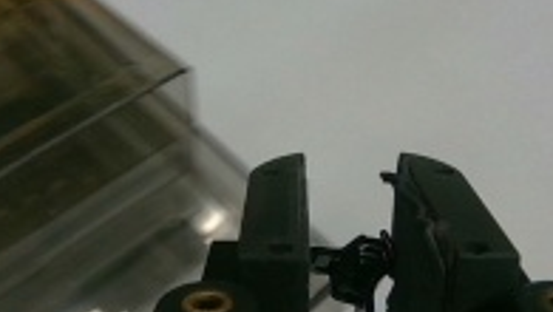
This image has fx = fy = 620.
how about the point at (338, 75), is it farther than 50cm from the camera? no
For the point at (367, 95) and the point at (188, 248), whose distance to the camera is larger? Looks like the point at (367, 95).
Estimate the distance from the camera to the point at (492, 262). The point at (492, 262) sits about 7.4cm away.
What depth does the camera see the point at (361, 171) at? Close to 28.6cm.
